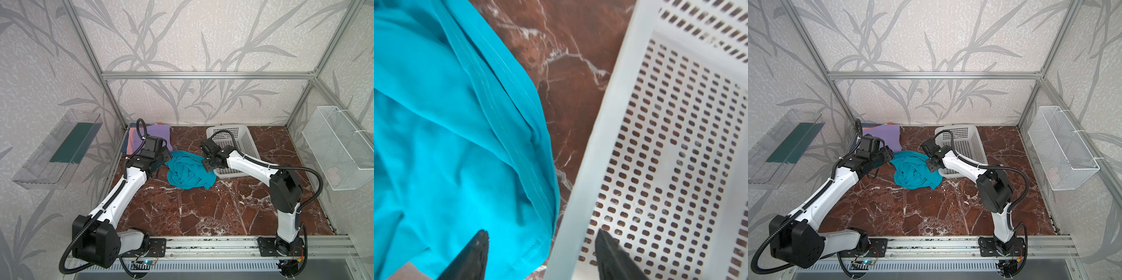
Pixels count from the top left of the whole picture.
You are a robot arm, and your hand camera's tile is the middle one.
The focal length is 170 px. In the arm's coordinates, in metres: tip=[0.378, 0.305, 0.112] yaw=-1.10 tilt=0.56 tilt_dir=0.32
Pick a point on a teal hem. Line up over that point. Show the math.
Teal hem: at (519, 176)
Going straight down, the gripper lands at: (533, 207)
Error right in the picture ≈ -0.012 m
Error up in the picture ≈ 0.025 m
Picture right, in the arm's axes = (cos(yaw), sin(yaw)) = (cos(-1.10), sin(-1.10)) = (0.454, -0.891)
Picture up, in the arm's axes = (-sin(yaw), cos(yaw)) = (0.891, 0.454)
Move = error right × picture right + error up × picture up = -0.012 × (0.454, -0.891) + 0.025 × (0.891, 0.454) = (0.017, 0.022) m
Target = tip + move = (0.378, 0.305) + (0.017, 0.022) = (0.395, 0.327) m
Length of the move = √(0.017² + 0.022²) = 0.028 m
Lined up before moving (within 0.02 m)? 0.028 ≥ 0.02, so no
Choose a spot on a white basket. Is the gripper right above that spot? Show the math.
White basket: at (601, 134)
Going straight down, the gripper lands at: (533, 207)
Error right in the picture ≈ 0.032 m
Error up in the picture ≈ 0.052 m
Picture right, in the arm's axes = (cos(yaw), sin(yaw)) = (cos(-1.10), sin(-1.10)) = (0.454, -0.891)
Picture up, in the arm's axes = (-sin(yaw), cos(yaw)) = (0.891, 0.454)
Move = error right × picture right + error up × picture up = 0.032 × (0.454, -0.891) + 0.052 × (0.891, 0.454) = (0.061, -0.005) m
Target = tip + move = (0.378, 0.305) + (0.061, -0.005) = (0.439, 0.300) m
Length of the move = √(0.061² + (-0.005)²) = 0.061 m
Lined up (within 0.02 m)? 0.061 ≥ 0.02, so no
